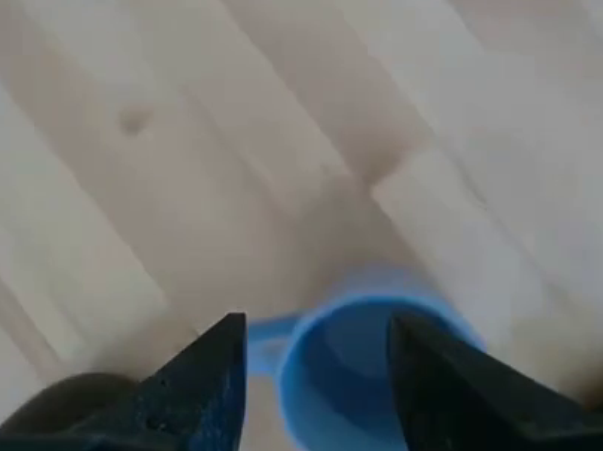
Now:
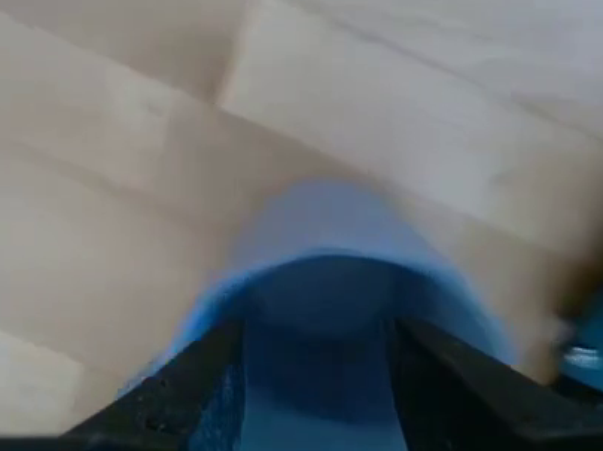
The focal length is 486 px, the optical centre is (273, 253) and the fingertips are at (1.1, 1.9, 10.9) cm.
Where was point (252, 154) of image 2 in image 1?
[373, 234]
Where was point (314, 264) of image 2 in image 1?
[367, 316]
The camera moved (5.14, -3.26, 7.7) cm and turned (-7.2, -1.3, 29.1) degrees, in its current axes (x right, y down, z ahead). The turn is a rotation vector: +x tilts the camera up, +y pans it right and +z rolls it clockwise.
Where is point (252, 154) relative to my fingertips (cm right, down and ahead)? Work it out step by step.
Match in image 1: (373, 234)
Lens distortion: small
With the camera's turn undone = (373, 234) rotated by (7.2, 1.3, -29.1) degrees = (348, 124)
Disparity in x = 348 - 252 = 96 px
Pixels from centre = 348 - 273 = 75 px
Depth = (focal length × move right - pixels from centre × move ahead) / disparity = (486 × 5.14 - 75 × 7.7) / 96 = (2498.04 - 577.5) / 96 = 1920.54 / 96 = 20.0 cm
Right of the camera = (x - centre x) × depth / focal length = (252 - 273) × 20.0 / 486 = -0.9 cm
Down from the camera = (y - centre y) × depth / focal length = (154 - 253) × 20.0 / 486 = -4.1 cm
From the fingertips = (right, down, depth) - fingertips = (-0.9, -4.1, 20.0) - (1.1, 1.9, 10.9) = (-2.0, -6.0, 9.1) cm
Would the fingertips close on that exact spot? no
